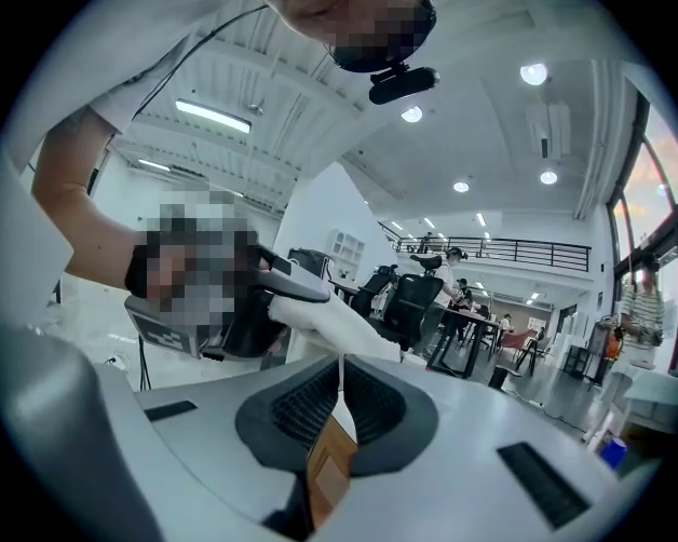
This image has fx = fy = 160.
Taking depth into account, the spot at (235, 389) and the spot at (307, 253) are 2648 mm apart.
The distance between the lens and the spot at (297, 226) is 3192 mm.
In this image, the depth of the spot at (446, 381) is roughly 62 mm.
